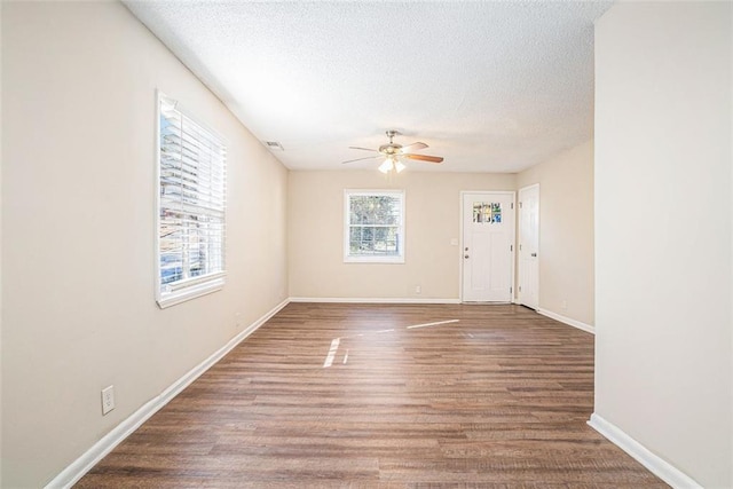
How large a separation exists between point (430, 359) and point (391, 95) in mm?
2443

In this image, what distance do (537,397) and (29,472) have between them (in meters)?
2.77

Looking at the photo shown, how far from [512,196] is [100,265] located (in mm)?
6120

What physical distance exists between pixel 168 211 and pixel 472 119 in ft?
9.72

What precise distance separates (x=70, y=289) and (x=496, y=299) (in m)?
6.05

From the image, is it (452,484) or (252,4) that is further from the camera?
(252,4)

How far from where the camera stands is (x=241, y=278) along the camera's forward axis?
3.74 metres

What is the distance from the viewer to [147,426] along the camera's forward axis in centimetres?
198

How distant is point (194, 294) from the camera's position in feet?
8.61

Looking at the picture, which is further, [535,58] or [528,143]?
[528,143]

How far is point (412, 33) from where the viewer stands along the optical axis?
6.79 ft

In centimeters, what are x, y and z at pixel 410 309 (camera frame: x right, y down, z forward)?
(74, 109, 559)

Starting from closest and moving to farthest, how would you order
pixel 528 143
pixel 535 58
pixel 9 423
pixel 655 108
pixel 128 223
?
pixel 9 423
pixel 655 108
pixel 128 223
pixel 535 58
pixel 528 143

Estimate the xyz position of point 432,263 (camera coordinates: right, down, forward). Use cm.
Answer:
(122, 36, 620)

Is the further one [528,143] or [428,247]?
[428,247]

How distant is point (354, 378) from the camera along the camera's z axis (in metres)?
2.73

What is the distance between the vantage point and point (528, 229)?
5.75 m

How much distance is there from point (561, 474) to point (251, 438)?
161 cm

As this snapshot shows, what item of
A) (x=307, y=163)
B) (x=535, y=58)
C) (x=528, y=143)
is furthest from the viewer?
(x=307, y=163)

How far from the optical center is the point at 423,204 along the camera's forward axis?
6.16 m

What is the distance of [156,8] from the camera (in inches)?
74.7

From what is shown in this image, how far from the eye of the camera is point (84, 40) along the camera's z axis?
1598 millimetres

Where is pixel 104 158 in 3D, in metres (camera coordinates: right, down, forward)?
(-1.36, -0.45, 1.74)
